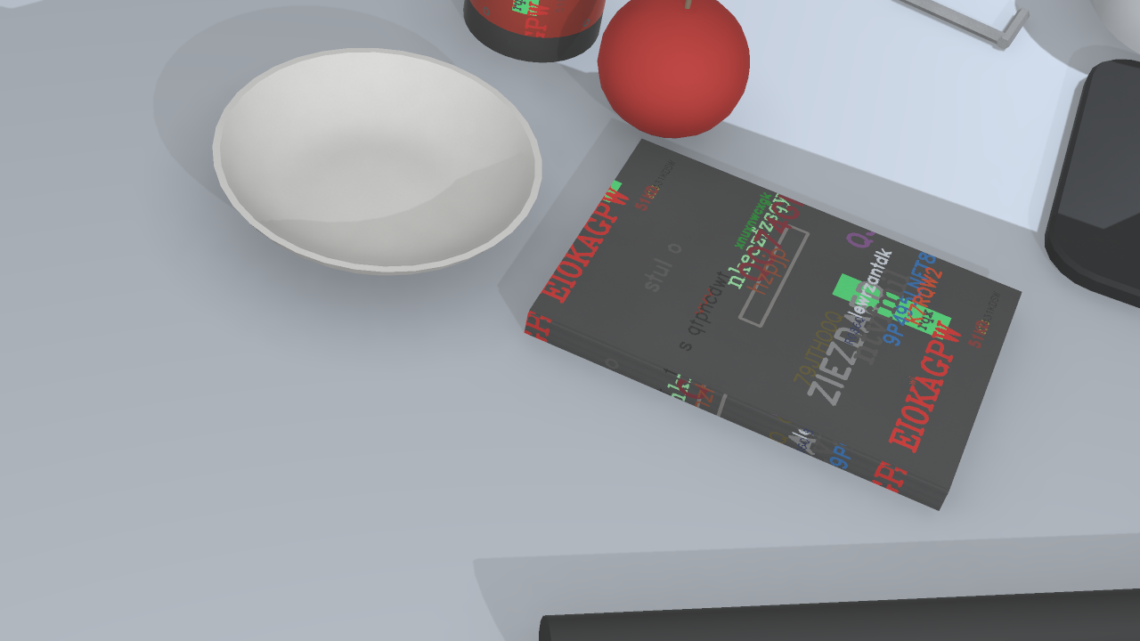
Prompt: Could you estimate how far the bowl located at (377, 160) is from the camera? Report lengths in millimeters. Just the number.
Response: 765

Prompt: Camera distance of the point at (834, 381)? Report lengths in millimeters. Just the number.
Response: 705

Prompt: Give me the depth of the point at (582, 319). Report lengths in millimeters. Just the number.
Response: 708

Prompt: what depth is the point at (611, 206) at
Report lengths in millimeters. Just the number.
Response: 755

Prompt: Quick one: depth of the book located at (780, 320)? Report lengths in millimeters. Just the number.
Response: 724

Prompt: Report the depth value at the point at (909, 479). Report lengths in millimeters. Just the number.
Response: 680

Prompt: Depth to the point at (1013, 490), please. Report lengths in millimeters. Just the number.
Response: 697

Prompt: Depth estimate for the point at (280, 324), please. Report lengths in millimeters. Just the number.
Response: 700

